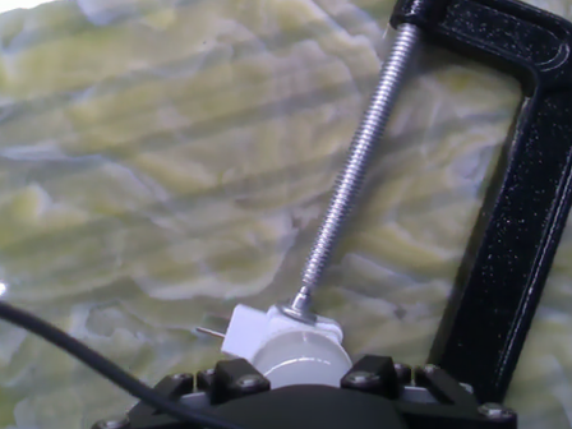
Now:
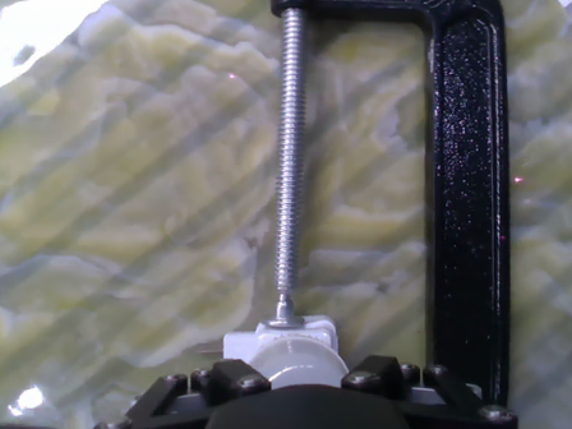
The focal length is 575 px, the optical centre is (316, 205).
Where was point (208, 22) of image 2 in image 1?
[338, 4]
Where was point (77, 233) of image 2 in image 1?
[140, 148]
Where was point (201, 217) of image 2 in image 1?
[259, 180]
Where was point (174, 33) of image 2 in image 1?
[302, 2]
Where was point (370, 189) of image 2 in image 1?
[425, 218]
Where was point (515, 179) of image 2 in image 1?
[560, 262]
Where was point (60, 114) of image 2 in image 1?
[169, 34]
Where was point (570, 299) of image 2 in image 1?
[569, 392]
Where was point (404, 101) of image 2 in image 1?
[488, 149]
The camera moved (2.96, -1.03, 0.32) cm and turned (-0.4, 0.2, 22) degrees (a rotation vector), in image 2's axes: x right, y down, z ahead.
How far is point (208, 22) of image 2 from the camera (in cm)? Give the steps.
In image 1: (338, 4)
Lens distortion: small
With the camera's turn undone = (338, 4) rotated by (0.4, -0.2, -22) degrees = (258, 6)
Shift in x = 258 − 208 = 50 px
Pixels from centre = 258 − 316 = -58 px
Depth = (focal length × move right − pixels from centre × move ahead) ÷ shift = (575 × 2.96 − (-58) × 0.32) ÷ 50 = (1702 − (-18.56)) ÷ 50 = 1720.56 ÷ 50 = 34.4 cm
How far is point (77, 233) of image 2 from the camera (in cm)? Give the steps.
In image 1: (140, 148)
Lens distortion: small
With the camera's turn undone = (140, 148) rotated by (0.4, -0.2, -22) degrees = (128, 215)
Shift in x = 128 − 77 = 51 px
Pixels from centre = 128 − 316 = -188 px
Depth = (focal length × move right − pixels from centre × move ahead) ÷ shift = (575 × 2.96 − (-188) × 0.32) ÷ 51 = (1702 − (-60.16)) ÷ 51 = 1762.16 ÷ 51 = 34.6 cm
